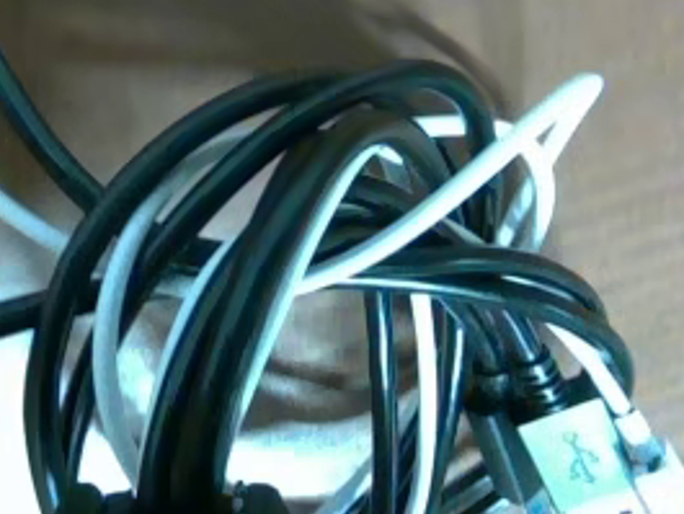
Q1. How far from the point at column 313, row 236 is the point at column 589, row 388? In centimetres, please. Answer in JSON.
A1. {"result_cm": 7.0}

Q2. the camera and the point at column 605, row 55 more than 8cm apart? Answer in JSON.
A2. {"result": true}

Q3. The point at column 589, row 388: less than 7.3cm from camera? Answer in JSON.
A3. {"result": false}

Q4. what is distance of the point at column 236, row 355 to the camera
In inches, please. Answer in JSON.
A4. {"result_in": 3.6}

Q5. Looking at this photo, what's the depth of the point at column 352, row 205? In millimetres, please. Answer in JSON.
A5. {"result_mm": 122}

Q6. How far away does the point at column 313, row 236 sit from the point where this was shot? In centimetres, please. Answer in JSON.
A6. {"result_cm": 9.9}

